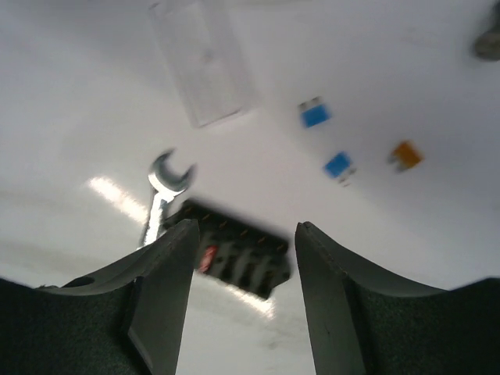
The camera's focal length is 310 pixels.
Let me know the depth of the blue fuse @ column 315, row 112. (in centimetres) I'd estimate 23.3 centimetres.
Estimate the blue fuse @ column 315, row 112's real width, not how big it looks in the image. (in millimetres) I'd put it at 20 millimetres.
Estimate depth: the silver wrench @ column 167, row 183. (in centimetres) 25.6 centimetres, roughly.
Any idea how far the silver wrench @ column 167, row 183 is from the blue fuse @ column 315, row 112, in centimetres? Roughly 13.2 centimetres in a straight line.
